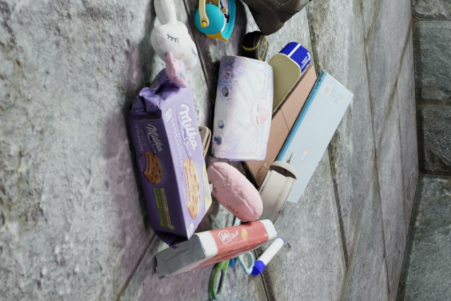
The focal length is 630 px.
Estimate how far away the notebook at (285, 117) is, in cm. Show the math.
Opposite edges: (314, 67), (251, 176)
Real span parallel to the image plane: about 22.8 cm
Span in pixels = sqrt((314 - 251)^2 + (176 - 67)^2) = 126 px
Depth = focal length * real span / span in pixels = 630 * 22.8 / 126 = 114.0 cm
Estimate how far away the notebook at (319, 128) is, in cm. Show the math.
Opposite edges: (346, 88), (287, 200)
Real span parallel to the image plane: about 24.5 cm
Span in pixels = sqrt((346 - 287)^2 + (200 - 88)^2) = 127 px
Depth = focal length * real span / span in pixels = 630 * 24.5 / 127 = 121.5 cm
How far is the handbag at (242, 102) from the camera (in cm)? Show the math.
Opposite edges: (249, 58), (237, 161)
Real span parallel to the image plane: about 16.2 cm
Span in pixels = sqrt((249 - 237)^2 + (161 - 58)^2) = 104 px
Depth = focal length * real span / span in pixels = 630 * 16.2 / 104 = 98.1 cm
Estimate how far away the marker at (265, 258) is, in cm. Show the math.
Opposite edges: (282, 238), (252, 275)
Real span parallel to the image plane: about 9.1 cm
Span in pixels = sqrt((282 - 252)^2 + (275 - 238)^2) = 48 px
Depth = focal length * real span / span in pixels = 630 * 9.1 / 48 = 119.4 cm
